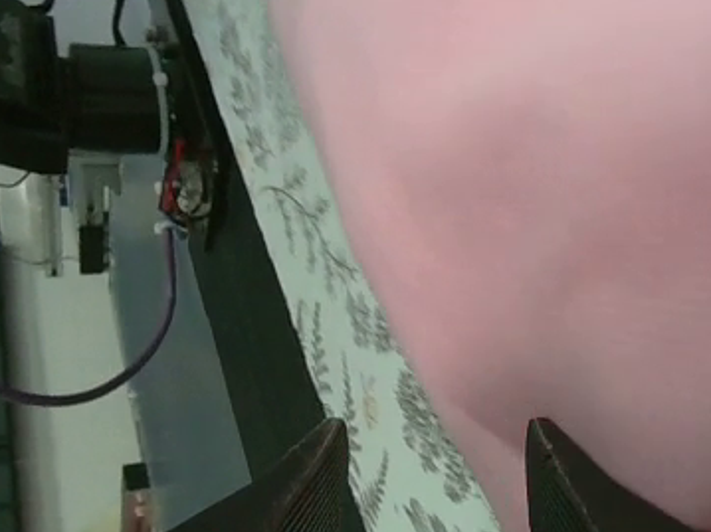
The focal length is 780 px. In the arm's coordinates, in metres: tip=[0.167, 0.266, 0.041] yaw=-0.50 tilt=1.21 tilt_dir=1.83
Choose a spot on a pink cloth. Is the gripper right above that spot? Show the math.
Pink cloth: pixel (694, 137)
Where the gripper would land: (527, 422)
Offset right in the image ~ 0.042 m
Offset up in the image ~ 0.053 m
Image right, in the arm's axes = (cos(yaw), sin(yaw)) = (cos(-0.50), sin(-0.50)) = (0.878, -0.479)
Image up, in the arm's axes = (-sin(yaw), cos(yaw)) = (0.479, 0.878)
Move = offset right * image right + offset up * image up = 0.042 * (0.878, -0.479) + 0.053 * (0.479, 0.878) = (0.062, 0.026) m
Target = tip + move = (0.167, 0.266) + (0.062, 0.026) = (0.229, 0.292) m
Length of the move = sqrt(0.062**2 + 0.026**2) = 0.067 m
Lined up (within 0.02 m)? 0.067 >= 0.02, so no
